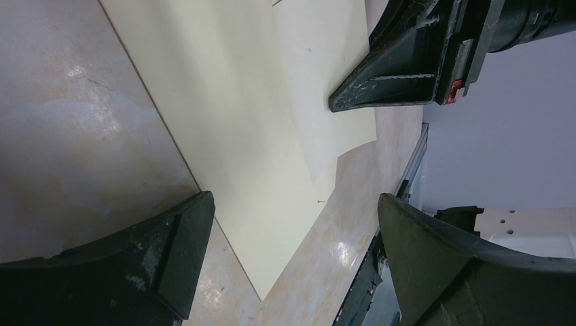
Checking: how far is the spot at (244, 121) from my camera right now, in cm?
16.8 centimetres

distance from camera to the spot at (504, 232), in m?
0.402 metres

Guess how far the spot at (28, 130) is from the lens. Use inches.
3.5 inches

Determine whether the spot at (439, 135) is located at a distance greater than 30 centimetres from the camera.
yes

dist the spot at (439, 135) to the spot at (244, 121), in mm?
699 millimetres

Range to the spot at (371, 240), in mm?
462 millimetres

